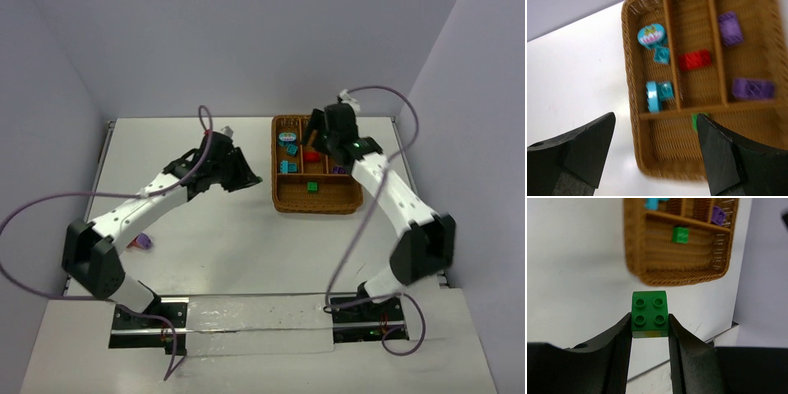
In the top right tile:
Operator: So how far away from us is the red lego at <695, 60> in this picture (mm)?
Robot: roughly 330 millimetres
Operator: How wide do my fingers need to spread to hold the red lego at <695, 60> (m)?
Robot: roughly 0.036 metres
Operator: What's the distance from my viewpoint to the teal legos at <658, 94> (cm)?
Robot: roughly 35.1 centimetres
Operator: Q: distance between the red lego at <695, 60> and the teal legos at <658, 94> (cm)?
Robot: roughly 10.5 centimetres
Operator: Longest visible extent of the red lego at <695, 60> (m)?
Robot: roughly 0.065 metres
